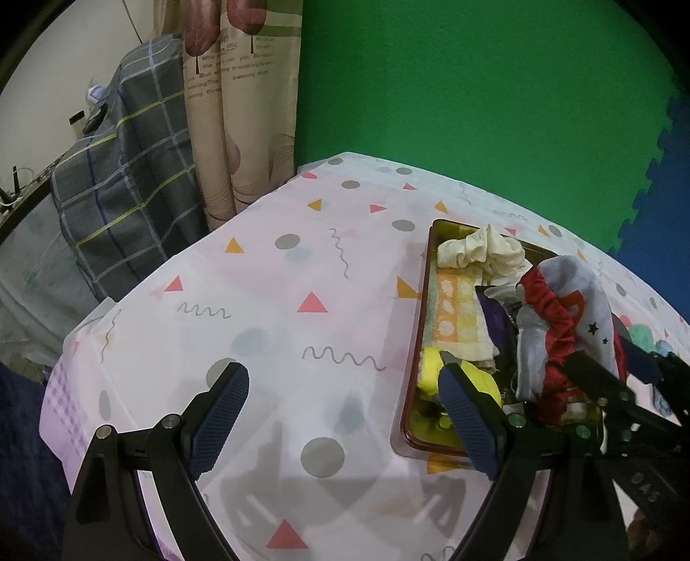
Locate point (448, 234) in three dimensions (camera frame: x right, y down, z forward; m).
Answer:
(0.119, -0.066, 0.280)

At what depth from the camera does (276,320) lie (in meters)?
0.24

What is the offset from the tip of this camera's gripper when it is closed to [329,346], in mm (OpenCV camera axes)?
(-12, 11, 93)

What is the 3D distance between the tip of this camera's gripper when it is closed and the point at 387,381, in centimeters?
9.0

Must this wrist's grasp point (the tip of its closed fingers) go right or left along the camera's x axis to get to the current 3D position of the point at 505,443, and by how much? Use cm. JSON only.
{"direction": "right", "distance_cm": 4.9}

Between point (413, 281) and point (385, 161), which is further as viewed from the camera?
point (385, 161)

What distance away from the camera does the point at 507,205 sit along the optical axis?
40.1 cm

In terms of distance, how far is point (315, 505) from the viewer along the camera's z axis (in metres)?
0.14

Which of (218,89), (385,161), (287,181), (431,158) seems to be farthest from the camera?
(287,181)

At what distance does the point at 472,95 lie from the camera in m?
0.34

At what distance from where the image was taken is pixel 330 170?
1.524 ft

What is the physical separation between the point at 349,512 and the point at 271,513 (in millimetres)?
55

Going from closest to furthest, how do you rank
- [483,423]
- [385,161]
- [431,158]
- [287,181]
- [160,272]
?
[483,423] → [160,272] → [431,158] → [385,161] → [287,181]

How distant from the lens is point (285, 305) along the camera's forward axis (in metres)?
0.25

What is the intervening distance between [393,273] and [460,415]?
210 millimetres

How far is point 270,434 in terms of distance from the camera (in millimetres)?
173

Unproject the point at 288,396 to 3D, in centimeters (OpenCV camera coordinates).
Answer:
(-4.3, 8.0, 19.4)

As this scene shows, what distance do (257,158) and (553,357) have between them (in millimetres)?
502

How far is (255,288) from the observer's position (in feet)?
0.88

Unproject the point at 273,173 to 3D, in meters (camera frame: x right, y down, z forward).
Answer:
(-0.158, -0.271, 0.545)

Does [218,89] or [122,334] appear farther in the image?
[218,89]

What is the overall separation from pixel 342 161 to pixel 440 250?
35.1 cm

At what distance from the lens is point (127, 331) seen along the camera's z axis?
22.1 cm

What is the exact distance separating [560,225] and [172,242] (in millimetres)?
898

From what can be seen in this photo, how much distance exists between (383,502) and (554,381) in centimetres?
14.2

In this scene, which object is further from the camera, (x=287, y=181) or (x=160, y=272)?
(x=287, y=181)

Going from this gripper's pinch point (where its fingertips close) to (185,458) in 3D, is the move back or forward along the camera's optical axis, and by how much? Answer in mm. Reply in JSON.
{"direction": "back", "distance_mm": 75}
